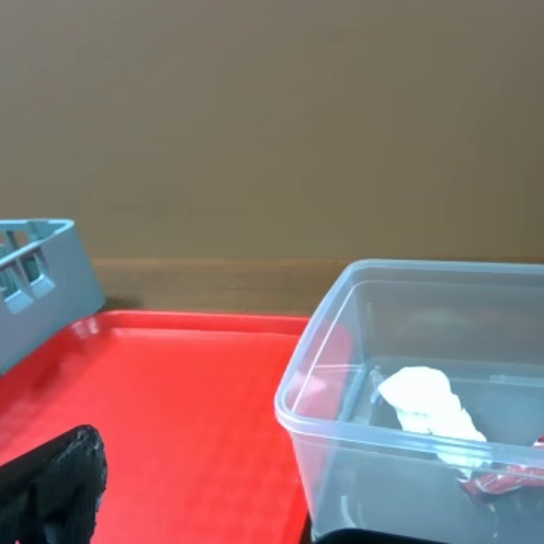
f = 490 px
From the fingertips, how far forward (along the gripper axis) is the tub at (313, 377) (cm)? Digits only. 15.0
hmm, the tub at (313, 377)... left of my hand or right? left
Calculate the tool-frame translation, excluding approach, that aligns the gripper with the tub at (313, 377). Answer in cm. left 1.6, down 9.5
